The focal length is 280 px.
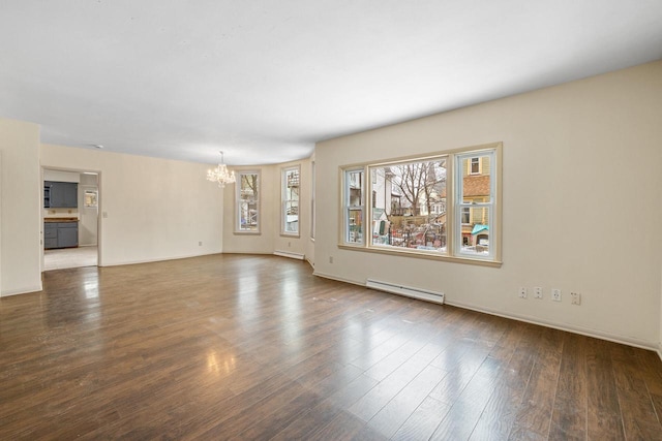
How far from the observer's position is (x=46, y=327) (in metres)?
3.02

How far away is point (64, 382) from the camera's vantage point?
206cm

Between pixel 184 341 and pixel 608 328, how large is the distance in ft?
13.8

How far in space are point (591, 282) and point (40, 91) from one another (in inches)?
252

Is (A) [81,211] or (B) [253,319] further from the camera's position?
(A) [81,211]

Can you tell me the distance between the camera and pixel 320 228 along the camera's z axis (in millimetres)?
5547

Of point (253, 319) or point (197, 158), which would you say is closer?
point (253, 319)

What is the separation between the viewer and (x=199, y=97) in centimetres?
343

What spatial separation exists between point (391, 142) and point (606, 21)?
8.76ft

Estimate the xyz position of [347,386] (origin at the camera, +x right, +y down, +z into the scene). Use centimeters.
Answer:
(12, 121, 204)

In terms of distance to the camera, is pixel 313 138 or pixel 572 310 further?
pixel 313 138

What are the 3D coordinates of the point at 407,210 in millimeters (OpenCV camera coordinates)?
(1235, -168, 4562)

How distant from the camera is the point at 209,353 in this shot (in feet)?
8.21

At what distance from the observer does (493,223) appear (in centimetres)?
355

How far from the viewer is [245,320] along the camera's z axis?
10.7 ft

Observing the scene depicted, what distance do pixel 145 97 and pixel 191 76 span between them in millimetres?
983

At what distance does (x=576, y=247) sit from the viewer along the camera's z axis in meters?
2.96

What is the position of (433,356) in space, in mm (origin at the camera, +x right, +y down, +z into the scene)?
(906, 1202, 2473)

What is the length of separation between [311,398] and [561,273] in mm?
2932

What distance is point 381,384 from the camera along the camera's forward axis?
6.80 feet

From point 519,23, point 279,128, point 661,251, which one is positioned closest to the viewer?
point 519,23

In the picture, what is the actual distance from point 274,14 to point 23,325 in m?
4.10

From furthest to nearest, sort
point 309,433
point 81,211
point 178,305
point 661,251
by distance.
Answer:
point 81,211
point 178,305
point 661,251
point 309,433
